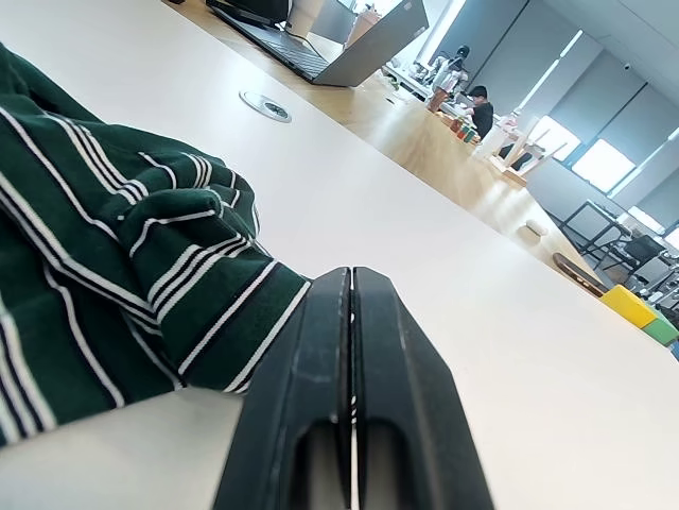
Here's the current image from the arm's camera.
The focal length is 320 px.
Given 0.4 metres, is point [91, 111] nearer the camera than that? yes
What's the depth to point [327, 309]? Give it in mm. 71 millimetres or so.
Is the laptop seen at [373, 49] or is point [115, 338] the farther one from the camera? The laptop seen at [373, 49] lies farther out.
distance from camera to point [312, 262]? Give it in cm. Point [312, 262] sits about 20.5 centimetres away.
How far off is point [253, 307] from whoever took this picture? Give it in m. I'd say 0.112 metres.
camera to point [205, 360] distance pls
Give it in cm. Estimated at 10.7 centimetres.
